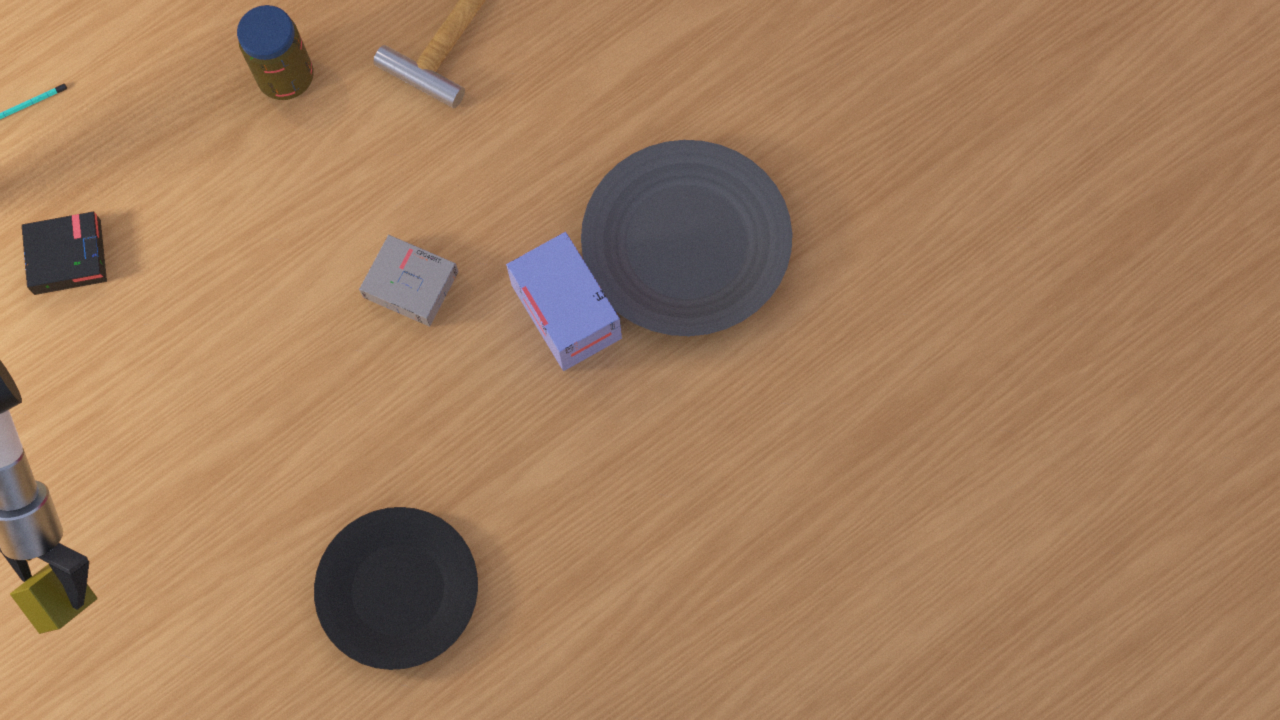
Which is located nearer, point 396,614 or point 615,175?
point 396,614

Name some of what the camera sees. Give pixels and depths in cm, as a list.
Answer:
- hammer (432, 57): 217.3 cm

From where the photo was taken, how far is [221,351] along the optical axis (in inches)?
82.43

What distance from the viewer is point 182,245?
2.135 m

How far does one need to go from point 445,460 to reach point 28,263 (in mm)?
526

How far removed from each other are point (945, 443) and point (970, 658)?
0.234 metres

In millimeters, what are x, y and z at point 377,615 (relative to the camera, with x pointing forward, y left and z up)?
(1991, 279, -272)

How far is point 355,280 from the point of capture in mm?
2116

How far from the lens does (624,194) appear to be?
2.127m

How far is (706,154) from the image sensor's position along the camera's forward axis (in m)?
2.132

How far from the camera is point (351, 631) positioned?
198.0cm

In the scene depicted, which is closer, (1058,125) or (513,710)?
(513,710)

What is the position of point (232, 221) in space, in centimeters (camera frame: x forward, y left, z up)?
(214.3, 46.6, 15.9)

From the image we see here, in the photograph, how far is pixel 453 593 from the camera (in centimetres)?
199.1

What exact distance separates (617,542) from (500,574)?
0.130 m

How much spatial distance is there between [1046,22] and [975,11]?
0.083 m

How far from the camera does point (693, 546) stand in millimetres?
2009
